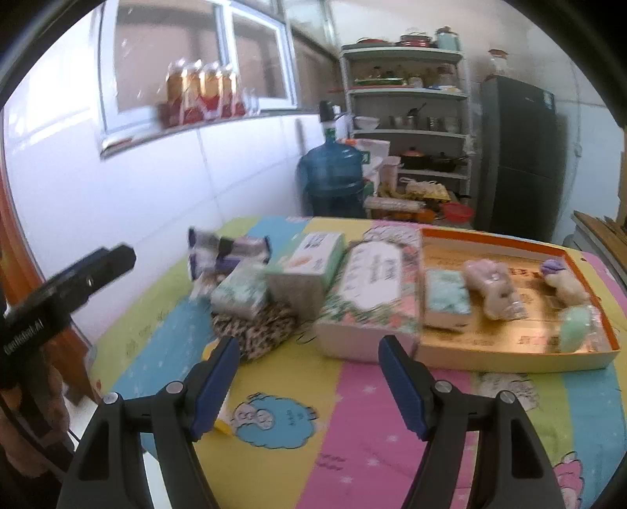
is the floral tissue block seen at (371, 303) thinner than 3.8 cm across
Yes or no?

no

